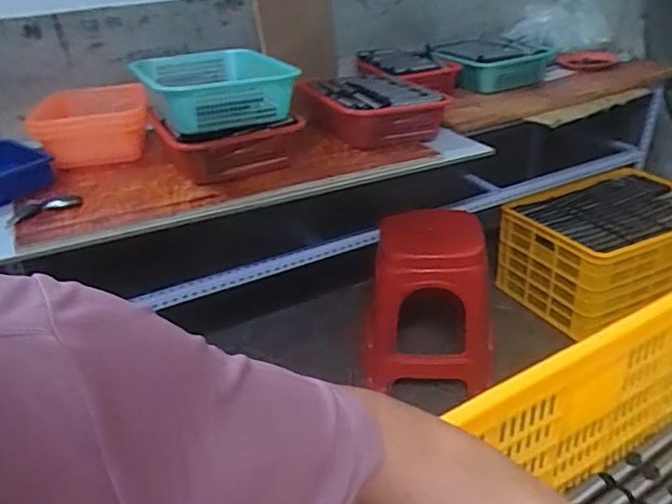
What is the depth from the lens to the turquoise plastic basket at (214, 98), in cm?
127.4
